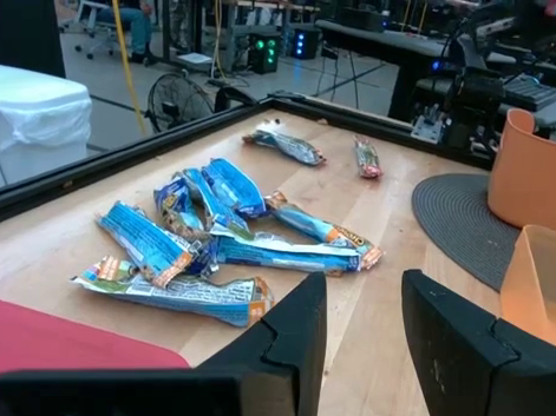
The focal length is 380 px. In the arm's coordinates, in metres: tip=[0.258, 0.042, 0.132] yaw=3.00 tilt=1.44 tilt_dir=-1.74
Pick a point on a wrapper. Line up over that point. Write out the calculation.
Wrapper: at (325, 231)
Spot straight below the gripper: below the image
Error right in the image ~ 0.012 m
Error up in the image ~ 0.225 m
Image right, in the arm's axes = (cos(yaw), sin(yaw)) = (cos(3.00), sin(3.00)) = (-0.990, 0.141)
Image up, in the arm's axes = (-sin(yaw), cos(yaw)) = (-0.141, -0.990)
Move = error right * image right + error up * image up = 0.012 * (-0.990, 0.141) + 0.225 * (-0.141, -0.990) = (-0.044, -0.221) m
New position = tip + move = (0.258, 0.042) + (-0.044, -0.221) = (0.214, -0.179) m
Length of the move = sqrt((-0.044)**2 + (-0.221)**2) = 0.225 m
Lined up before the move (within 0.02 m)? 0.225 >= 0.02, so no
